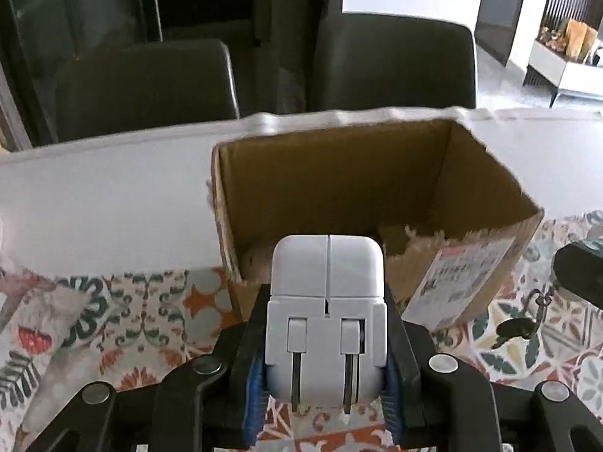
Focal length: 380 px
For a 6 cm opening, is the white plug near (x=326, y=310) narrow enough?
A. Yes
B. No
A.
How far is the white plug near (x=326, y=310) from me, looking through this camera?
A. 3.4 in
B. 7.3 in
A.
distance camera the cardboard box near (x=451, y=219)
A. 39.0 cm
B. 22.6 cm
A.
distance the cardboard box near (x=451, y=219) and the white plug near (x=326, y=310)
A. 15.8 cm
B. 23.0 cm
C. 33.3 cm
C.
